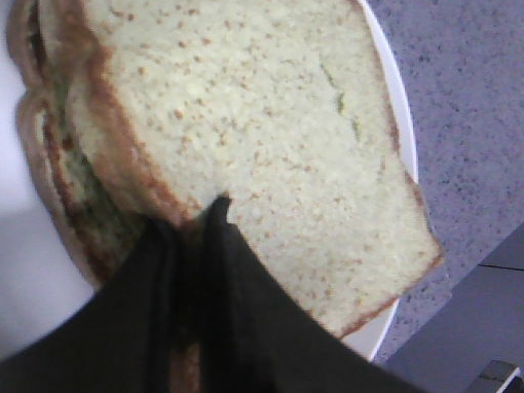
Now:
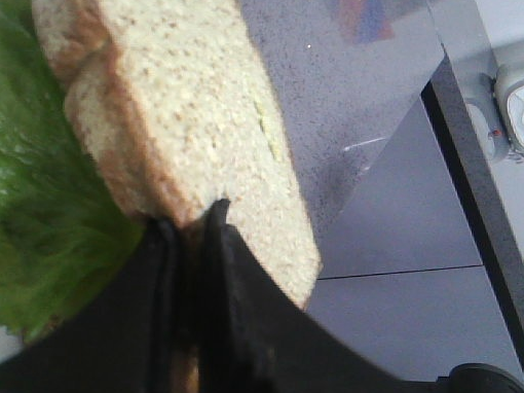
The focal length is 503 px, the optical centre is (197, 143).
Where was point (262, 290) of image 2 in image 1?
on the gripper
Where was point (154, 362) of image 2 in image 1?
on the gripper
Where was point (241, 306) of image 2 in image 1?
on the gripper
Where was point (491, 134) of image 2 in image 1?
out of view
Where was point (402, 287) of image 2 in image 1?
out of view
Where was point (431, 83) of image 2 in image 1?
out of view
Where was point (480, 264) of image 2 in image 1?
out of view
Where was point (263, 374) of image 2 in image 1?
on the gripper
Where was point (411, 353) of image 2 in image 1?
out of view
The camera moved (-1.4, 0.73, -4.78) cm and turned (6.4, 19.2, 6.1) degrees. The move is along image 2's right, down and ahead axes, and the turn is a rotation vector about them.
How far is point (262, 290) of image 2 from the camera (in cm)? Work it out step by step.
Same point in image 1: it moves with the camera, so can't triangulate
Depth by eye ≈ 8.8 cm
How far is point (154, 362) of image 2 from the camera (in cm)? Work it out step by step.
Same point in image 1: it moves with the camera, so can't triangulate
Depth by eye ≈ 6.8 cm
